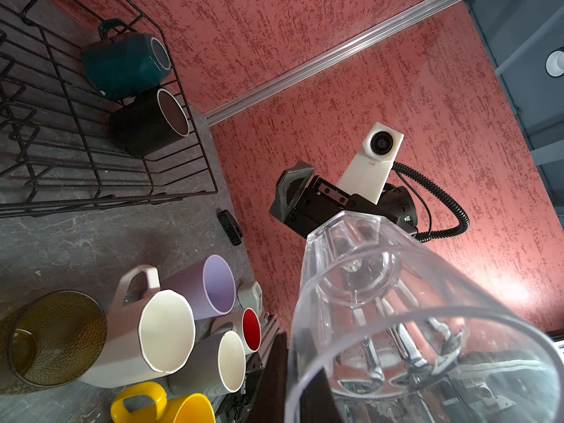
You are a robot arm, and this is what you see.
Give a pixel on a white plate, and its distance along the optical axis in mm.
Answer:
I don't see the white plate anywhere in the frame.
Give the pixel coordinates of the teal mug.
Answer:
(125,62)
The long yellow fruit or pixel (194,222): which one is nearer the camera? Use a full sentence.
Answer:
The camera can't see the long yellow fruit from here.
